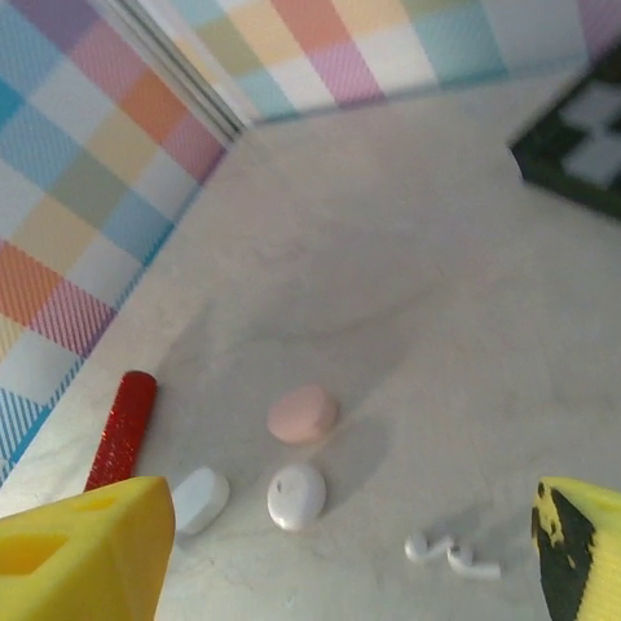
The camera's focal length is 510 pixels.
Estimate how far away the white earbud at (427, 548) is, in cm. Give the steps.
Actual span ≈ 2.7 cm
Edges: (405, 548), (448, 548)
Span in pixels = 448 - 405 = 43 px
Distance from the camera = focal length × actual span / span in pixels = 510 × 2.7 / 43 = 32.0 cm
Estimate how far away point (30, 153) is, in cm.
70.2
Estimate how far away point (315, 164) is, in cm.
67.2
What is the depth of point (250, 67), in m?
0.764
